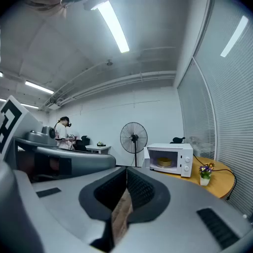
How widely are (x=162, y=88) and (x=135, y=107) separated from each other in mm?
1116

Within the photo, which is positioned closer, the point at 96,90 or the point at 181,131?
the point at 181,131

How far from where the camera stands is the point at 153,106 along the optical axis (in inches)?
84.08

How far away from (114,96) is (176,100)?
6.763 ft

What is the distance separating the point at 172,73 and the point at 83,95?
122.71 inches

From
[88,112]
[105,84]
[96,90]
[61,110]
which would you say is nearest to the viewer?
[105,84]

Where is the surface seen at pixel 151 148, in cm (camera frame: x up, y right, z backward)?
(-21.8, 24.1, -68.2)

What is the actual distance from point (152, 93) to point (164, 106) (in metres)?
0.56

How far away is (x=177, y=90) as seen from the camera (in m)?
1.77

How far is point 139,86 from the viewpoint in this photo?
2343 millimetres

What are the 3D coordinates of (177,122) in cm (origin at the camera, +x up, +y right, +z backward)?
(12.5, 143.1, -181.9)

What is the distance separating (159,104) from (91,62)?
2608mm

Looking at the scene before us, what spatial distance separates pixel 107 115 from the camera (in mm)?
2576

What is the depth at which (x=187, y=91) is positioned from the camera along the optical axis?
50.67 inches

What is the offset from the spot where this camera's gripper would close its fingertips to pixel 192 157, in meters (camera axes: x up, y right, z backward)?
(-0.177, 0.500, -0.316)

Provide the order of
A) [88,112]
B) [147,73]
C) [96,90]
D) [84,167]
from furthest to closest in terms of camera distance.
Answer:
[88,112] → [96,90] → [147,73] → [84,167]

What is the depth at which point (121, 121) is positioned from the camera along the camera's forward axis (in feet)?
7.86

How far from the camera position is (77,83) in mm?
2525

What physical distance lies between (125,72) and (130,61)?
410mm

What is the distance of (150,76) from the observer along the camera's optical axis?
6.126 ft

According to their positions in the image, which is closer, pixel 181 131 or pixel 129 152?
pixel 181 131

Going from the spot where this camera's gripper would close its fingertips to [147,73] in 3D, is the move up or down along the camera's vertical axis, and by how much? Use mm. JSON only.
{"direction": "up", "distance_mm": 1496}

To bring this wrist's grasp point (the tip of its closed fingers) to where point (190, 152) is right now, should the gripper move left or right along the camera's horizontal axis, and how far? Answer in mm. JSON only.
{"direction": "right", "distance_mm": 488}

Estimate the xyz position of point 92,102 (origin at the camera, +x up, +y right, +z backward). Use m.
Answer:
(0.989, -1.391, -2.859)

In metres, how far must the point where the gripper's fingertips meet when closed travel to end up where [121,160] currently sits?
2.42

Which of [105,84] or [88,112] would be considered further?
[88,112]

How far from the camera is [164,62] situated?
1.78 m
